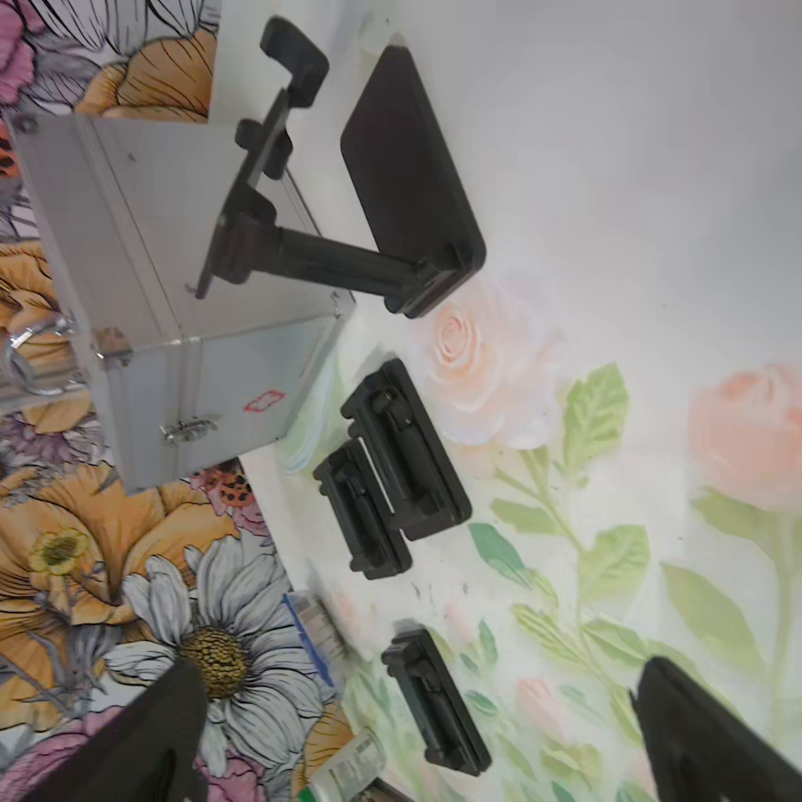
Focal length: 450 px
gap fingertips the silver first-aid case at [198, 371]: 26cm
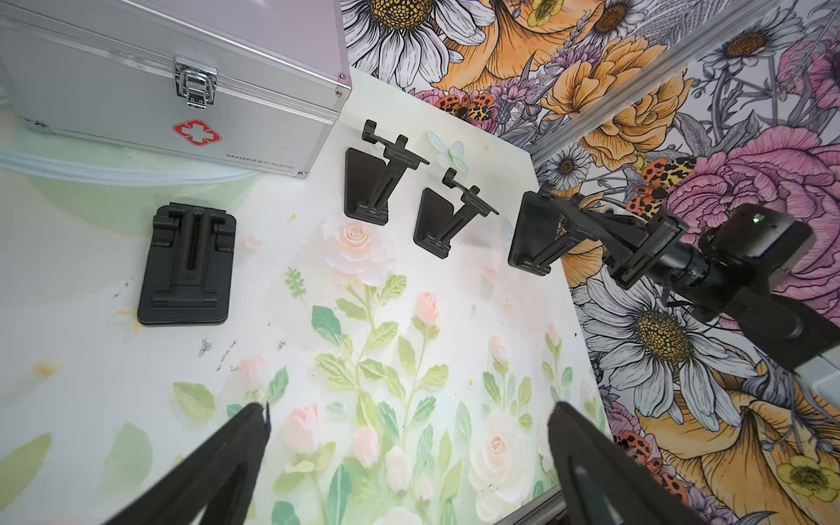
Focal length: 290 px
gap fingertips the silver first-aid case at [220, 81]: 30cm
